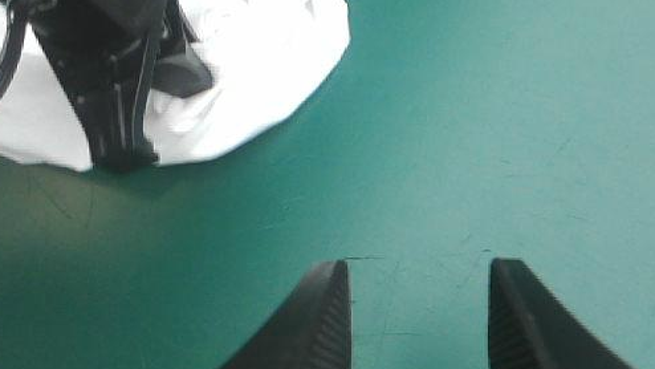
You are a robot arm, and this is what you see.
L/R of the T-shirt at x=281, y=21 w.r.t. gripper = left
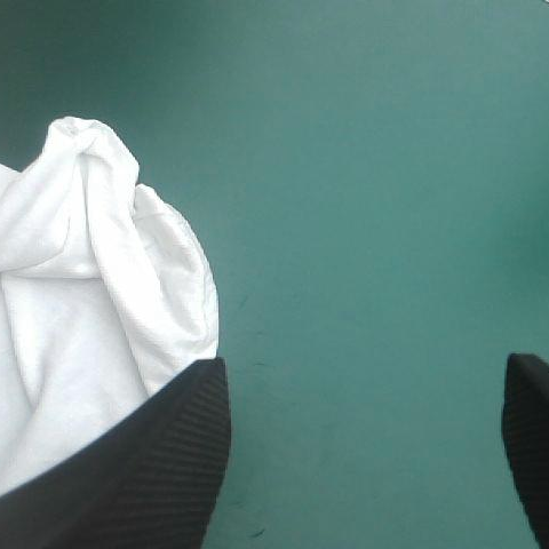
L/R of the T-shirt at x=94, y=263 w.r.t. gripper = left
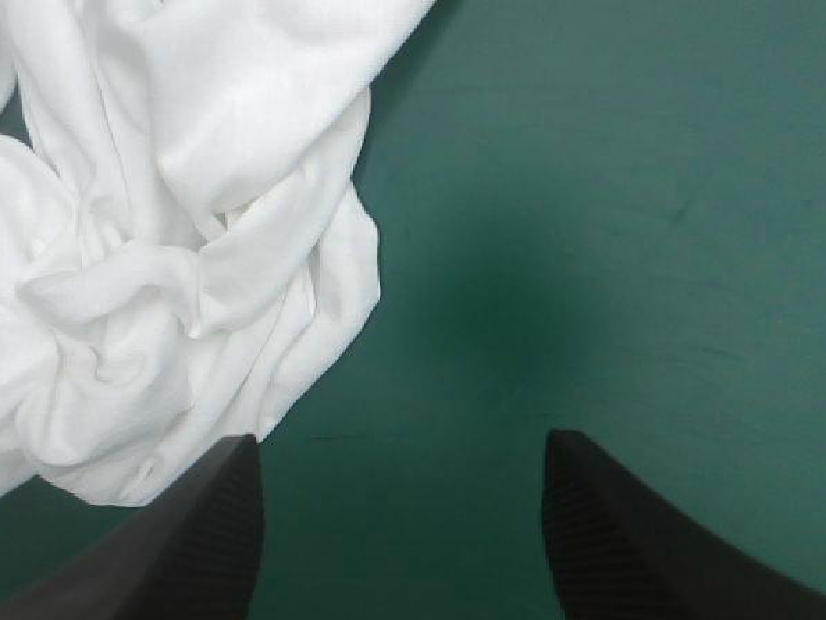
L/R of the T-shirt at x=153, y=250 w.r.t. gripper = left
